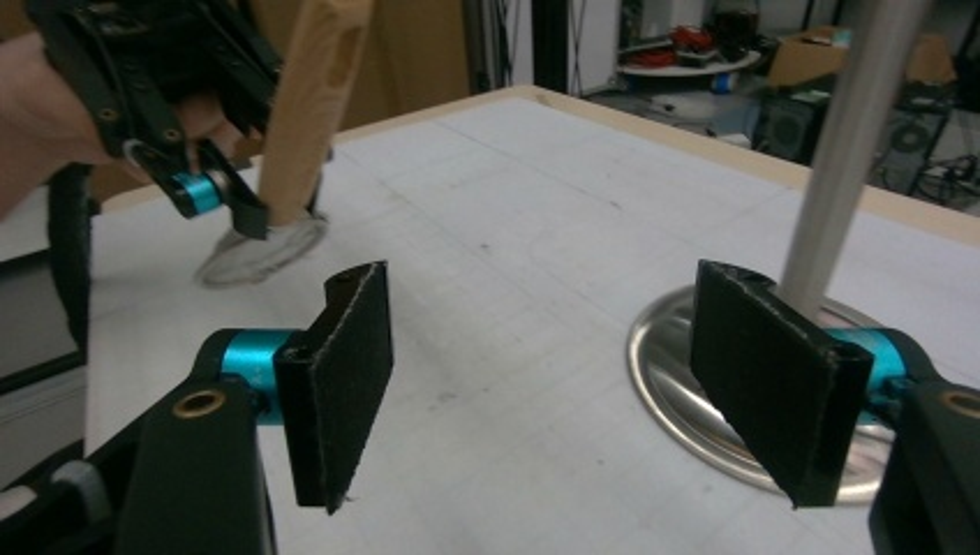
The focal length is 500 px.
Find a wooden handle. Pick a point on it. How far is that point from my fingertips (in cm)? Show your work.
Where the fingertips would meet: at (529, 306), depth ~ 11.2 cm
Wooden handle: at (317, 75), depth ~ 13.1 cm
Forward = object depth - fingertip depth = 13.1 - 11.2 = 1.9 cm
Right of the fingertips ~ -5.4 cm
Down from the fingertips ~ -5.9 cm
Distance = sqrt(forward**2 + right**2 + down**2) = sqrt(1.9**2 + (-5.4)**2 + (-5.9)**2) = 8.2 cm
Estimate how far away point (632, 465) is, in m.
0.221
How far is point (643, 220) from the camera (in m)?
0.391
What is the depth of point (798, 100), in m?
1.441
